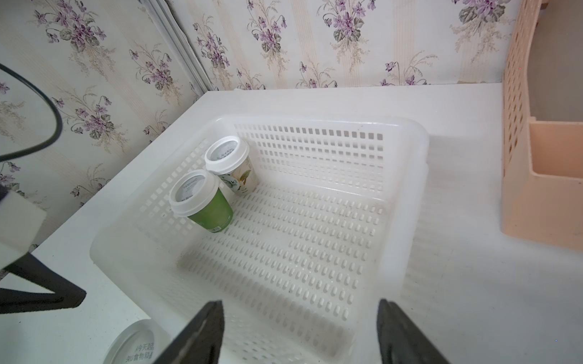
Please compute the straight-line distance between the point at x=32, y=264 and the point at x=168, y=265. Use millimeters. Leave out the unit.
175
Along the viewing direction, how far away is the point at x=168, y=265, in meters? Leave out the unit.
0.364
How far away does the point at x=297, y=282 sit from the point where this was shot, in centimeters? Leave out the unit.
29.5
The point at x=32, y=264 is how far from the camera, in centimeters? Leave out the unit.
19.9
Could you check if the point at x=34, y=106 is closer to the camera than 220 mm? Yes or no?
No.
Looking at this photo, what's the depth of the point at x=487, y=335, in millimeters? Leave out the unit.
211
